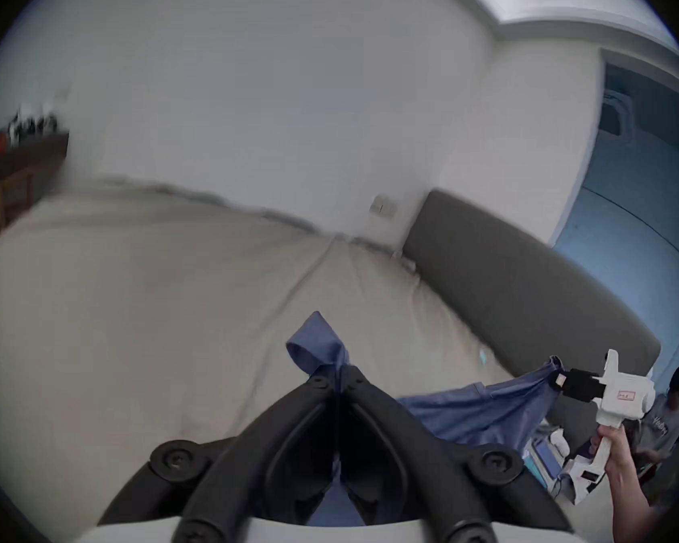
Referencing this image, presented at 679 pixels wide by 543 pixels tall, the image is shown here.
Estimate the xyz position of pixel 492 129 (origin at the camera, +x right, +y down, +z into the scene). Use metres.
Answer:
(0.905, -0.833, 0.981)

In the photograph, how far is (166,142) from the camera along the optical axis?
30.82 inches

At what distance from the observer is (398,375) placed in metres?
0.547

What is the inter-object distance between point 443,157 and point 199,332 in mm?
1538

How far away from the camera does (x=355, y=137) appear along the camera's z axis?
3.512 feet

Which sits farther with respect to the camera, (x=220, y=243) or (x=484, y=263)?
(x=484, y=263)

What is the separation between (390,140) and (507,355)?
121.1cm

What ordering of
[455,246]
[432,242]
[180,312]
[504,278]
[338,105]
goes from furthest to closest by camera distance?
[432,242], [455,246], [338,105], [504,278], [180,312]

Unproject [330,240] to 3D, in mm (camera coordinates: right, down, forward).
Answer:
(-50, -169, 1241)

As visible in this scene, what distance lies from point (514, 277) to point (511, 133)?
81.8 centimetres

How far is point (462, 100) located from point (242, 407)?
1787 mm

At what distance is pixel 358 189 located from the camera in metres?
1.237

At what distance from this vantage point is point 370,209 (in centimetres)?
132.6

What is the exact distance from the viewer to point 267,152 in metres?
0.991

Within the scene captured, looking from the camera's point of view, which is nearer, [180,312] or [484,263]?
[180,312]

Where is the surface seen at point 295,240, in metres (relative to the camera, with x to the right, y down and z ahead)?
(-0.202, -0.145, 1.038)

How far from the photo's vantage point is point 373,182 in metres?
1.239

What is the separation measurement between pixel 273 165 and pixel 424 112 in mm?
913

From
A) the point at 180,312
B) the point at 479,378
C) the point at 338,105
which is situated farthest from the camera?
the point at 338,105

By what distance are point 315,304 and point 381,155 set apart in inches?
37.02

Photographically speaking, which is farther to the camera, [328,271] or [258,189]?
[258,189]

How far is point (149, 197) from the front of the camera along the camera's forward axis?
0.774 metres

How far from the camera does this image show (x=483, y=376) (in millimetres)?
659
